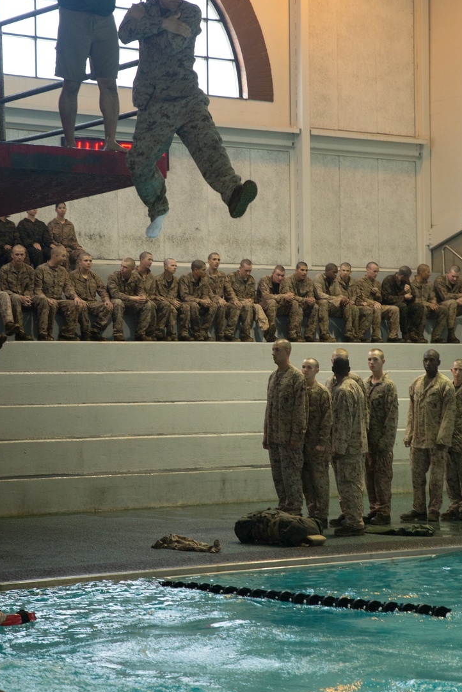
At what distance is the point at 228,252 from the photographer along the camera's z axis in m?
19.8

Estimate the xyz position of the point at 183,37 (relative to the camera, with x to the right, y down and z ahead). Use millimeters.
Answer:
(-258, -1671, 5854)

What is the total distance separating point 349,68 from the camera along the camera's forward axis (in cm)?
2083

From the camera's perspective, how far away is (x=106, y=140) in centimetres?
692

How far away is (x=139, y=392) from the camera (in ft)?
47.0

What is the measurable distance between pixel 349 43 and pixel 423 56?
1686 millimetres

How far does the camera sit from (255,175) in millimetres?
20153

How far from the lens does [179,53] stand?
5.89 m

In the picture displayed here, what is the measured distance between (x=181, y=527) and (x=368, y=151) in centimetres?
1164

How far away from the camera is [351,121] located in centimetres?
2092

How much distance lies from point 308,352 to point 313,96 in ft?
21.2

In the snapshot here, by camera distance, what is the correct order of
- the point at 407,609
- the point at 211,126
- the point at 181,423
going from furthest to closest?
1. the point at 181,423
2. the point at 407,609
3. the point at 211,126

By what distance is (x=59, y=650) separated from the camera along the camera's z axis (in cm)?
678

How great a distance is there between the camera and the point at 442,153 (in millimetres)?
21283

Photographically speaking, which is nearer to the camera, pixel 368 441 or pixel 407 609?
pixel 407 609

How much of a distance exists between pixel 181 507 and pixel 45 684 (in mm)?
7502

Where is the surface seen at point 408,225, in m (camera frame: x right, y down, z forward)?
(3.51, -2.38, 21.46)

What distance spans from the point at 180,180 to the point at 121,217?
1.34 m

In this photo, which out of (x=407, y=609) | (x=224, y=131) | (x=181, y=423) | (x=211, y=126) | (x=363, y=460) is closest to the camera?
(x=211, y=126)

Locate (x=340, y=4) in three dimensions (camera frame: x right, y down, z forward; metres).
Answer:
(2.08, -6.53, 20.66)

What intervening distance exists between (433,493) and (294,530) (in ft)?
8.13

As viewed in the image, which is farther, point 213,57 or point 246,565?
point 213,57

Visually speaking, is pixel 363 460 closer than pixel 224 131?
Yes
